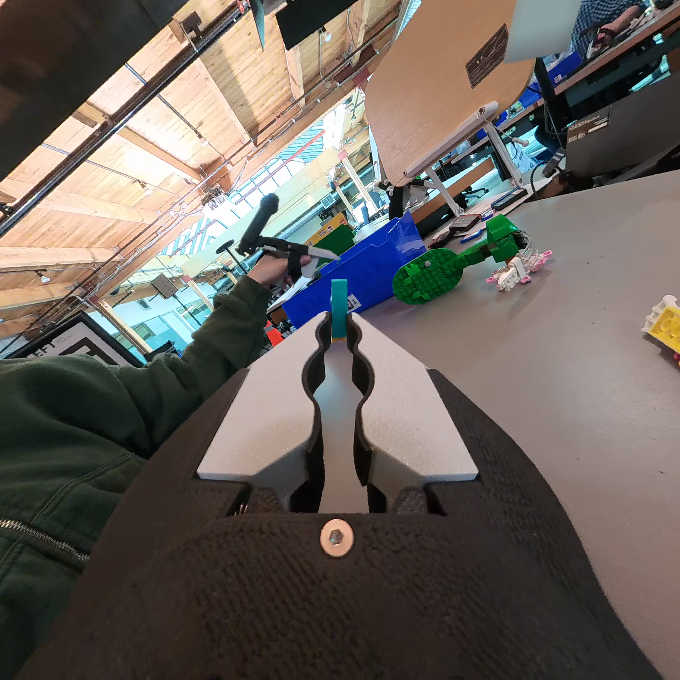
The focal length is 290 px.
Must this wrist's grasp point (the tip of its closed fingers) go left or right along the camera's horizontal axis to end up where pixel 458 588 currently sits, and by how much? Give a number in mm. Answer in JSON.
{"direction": "right", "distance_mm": 19}

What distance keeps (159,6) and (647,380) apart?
8.902 ft

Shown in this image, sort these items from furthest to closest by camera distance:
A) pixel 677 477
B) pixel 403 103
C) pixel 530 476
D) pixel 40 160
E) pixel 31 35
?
1. pixel 40 160
2. pixel 31 35
3. pixel 403 103
4. pixel 677 477
5. pixel 530 476

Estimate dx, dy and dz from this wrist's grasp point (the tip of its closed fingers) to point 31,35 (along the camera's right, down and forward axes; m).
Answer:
(-1.762, -1.729, 1.478)

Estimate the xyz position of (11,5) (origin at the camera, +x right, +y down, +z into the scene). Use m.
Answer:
(-1.831, -1.865, 1.589)

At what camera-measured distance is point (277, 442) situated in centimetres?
7.1

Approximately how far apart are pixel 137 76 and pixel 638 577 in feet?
15.853

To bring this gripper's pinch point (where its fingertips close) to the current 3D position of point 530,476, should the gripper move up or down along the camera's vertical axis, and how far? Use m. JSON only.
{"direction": "down", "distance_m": 0.044}

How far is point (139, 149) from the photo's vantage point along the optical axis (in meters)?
3.694

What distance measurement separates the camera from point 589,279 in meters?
0.234

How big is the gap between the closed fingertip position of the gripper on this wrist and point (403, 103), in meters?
0.667

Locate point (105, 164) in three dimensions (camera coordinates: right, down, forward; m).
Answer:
(-3.246, -2.432, 3.953)

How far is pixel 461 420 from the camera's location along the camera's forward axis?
7.7cm

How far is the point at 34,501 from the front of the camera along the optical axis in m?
0.206

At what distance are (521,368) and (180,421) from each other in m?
0.395

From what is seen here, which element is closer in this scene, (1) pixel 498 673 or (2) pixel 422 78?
(1) pixel 498 673

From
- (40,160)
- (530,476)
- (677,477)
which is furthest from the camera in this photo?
(40,160)

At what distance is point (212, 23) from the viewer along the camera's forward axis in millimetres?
2746

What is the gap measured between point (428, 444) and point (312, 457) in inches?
1.16

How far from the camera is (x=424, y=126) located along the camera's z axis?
0.579 m

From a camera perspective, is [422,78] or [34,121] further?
[34,121]

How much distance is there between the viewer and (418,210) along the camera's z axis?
2.585ft

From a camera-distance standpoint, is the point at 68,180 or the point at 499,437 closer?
the point at 499,437

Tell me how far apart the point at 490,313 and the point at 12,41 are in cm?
295.4

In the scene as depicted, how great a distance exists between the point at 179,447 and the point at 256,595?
4.0 cm

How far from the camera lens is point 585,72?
56.98 inches

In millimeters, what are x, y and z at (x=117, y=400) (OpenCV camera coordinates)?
(-248, 67, 317)
